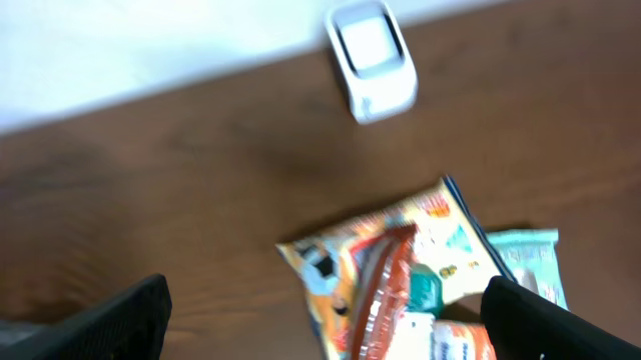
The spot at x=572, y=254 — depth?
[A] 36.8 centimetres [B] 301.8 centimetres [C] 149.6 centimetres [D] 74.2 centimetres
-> [A] 36.8 centimetres
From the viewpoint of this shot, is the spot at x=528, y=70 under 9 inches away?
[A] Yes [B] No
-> [B] No
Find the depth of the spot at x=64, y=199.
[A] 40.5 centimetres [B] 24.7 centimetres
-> [A] 40.5 centimetres
